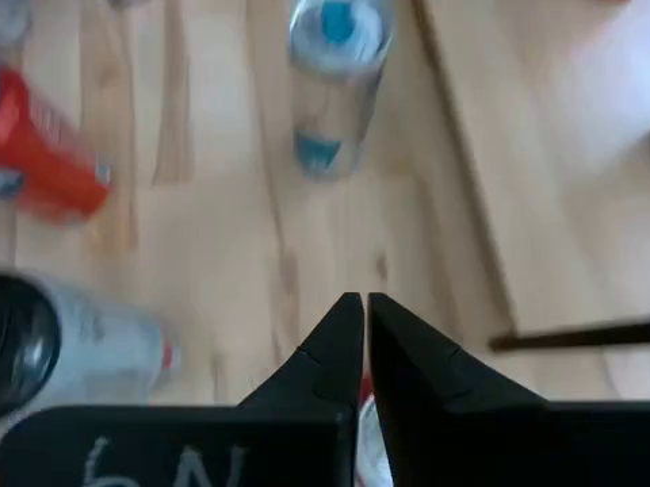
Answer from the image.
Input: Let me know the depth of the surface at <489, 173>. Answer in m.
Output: That's 0.294 m.
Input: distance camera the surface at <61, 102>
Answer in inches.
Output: It's about 13.6 in away.
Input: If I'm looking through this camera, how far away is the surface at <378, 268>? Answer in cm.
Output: It's 32.0 cm away.
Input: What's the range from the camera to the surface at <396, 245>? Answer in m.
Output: The camera is 0.325 m from the surface at <396, 245>.
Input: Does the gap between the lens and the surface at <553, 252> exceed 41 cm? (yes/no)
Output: no
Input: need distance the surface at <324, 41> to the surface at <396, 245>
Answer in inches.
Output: About 6.3 in.
